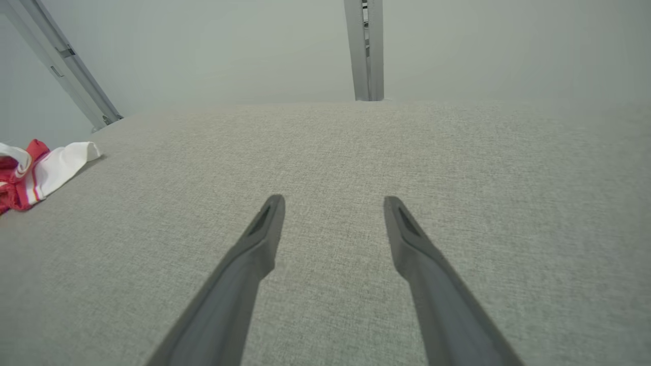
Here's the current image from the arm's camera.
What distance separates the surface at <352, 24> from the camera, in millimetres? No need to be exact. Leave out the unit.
550

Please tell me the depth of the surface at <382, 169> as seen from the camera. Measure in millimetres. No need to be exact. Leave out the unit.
224

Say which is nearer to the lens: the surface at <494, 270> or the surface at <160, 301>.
surface at <494, 270>

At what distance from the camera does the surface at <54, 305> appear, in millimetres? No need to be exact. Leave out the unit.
187

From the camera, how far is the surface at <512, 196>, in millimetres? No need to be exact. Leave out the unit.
180

